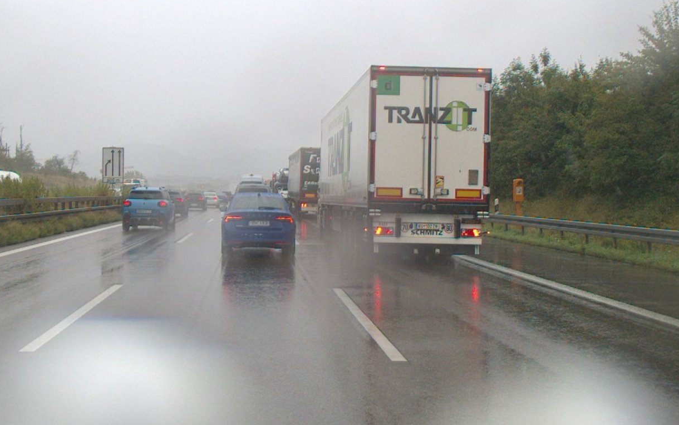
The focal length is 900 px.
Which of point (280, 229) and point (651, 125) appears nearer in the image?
point (280, 229)

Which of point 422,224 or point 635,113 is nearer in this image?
point 422,224

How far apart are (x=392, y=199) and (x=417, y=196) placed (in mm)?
540

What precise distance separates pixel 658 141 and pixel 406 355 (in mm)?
23840

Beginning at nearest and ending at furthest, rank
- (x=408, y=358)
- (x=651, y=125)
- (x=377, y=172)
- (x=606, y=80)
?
(x=408, y=358)
(x=377, y=172)
(x=651, y=125)
(x=606, y=80)

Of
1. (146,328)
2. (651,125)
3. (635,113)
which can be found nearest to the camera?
(651,125)

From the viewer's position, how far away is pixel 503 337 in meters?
19.1

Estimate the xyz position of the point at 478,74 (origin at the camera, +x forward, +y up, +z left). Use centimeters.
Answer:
(1922, 277, -292)

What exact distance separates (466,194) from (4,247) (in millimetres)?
12454

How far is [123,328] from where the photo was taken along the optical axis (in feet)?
171

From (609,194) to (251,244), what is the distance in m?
19.3

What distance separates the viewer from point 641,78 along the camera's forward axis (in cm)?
3304

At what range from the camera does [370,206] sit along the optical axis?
1905 centimetres

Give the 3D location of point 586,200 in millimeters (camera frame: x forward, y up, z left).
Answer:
(37005, 474, -9903)

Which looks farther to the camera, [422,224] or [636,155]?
[636,155]

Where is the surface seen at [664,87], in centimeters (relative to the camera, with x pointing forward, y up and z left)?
(3054, 397, -1071)

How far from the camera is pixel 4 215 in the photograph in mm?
25153

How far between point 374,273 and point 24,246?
9446mm

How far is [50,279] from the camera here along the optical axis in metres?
51.0

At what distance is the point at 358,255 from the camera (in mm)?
19078

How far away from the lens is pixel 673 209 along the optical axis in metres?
29.0

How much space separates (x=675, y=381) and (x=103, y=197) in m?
47.5

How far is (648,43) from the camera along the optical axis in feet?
110
